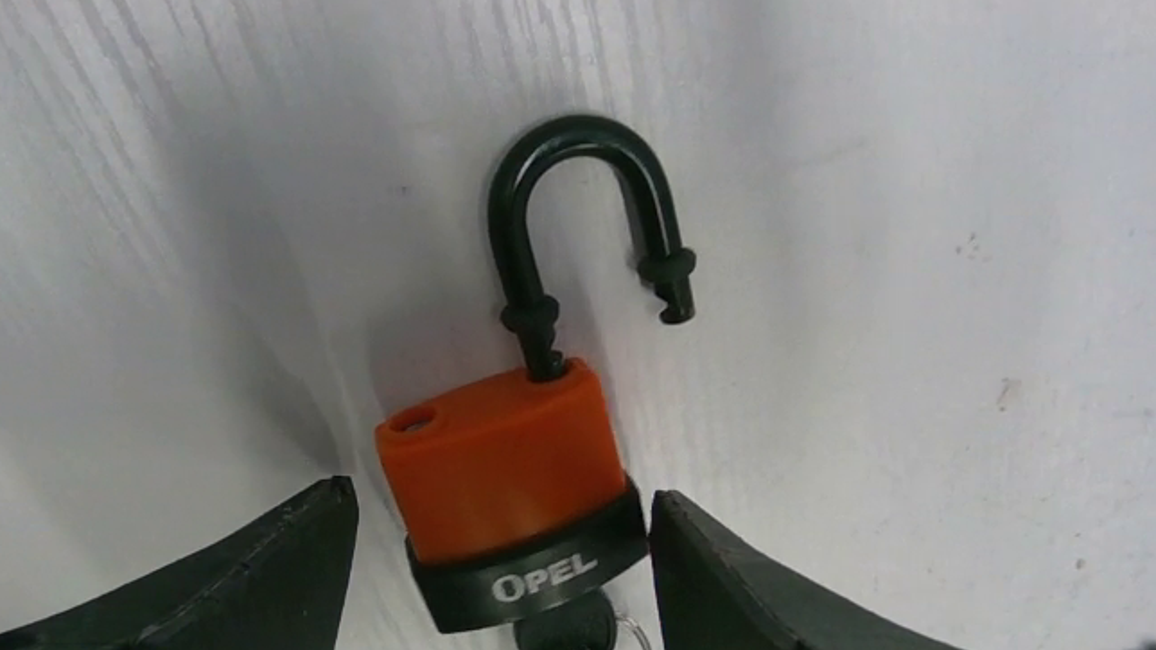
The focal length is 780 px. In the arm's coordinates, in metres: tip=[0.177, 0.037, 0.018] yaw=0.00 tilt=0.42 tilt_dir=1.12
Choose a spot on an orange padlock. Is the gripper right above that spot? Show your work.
Orange padlock: at (516, 496)
Spot straight below the gripper: (498, 500)
Offset right in the picture ≈ 0.002 m
Offset up in the picture ≈ 0.006 m
Picture right, in the arm's axes = (cos(yaw), sin(yaw)) = (cos(0.00), sin(0.00)) = (1.000, 0.000)
Picture up, in the arm's axes = (-sin(yaw), cos(yaw)) = (0.000, 1.000)
Move = offset right × picture right + offset up × picture up = 0.002 × (1.000, 0.000) + 0.006 × (0.000, 1.000) = (0.002, 0.006) m
Target = tip + move = (0.177, 0.037) + (0.002, 0.006) = (0.179, 0.043) m
Length of the move = √(0.002² + 0.006²) = 0.006 m
Lined up (within 0.02 m)? 0.006 < 0.02, so yes
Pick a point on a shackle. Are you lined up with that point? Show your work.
Shackle: at (569, 137)
Spot straight below the gripper: (498, 500)
Offset right in the picture ≈ 0.014 m
Offset up in the picture ≈ 0.064 m
Picture right, in the arm's axes = (cos(yaw), sin(yaw)) = (cos(0.00), sin(0.00)) = (1.000, 0.000)
Picture up, in the arm's axes = (-sin(yaw), cos(yaw)) = (0.000, 1.000)
Move = offset right × picture right + offset up × picture up = 0.014 × (1.000, 0.000) + 0.064 × (0.000, 1.000) = (0.014, 0.064) m
Target = tip + move = (0.177, 0.037) + (0.014, 0.064) = (0.191, 0.101) m
Length of the move = √(0.014² + 0.064²) = 0.066 m
Lined up (within 0.02 m)? 0.066 ≥ 0.02, so no
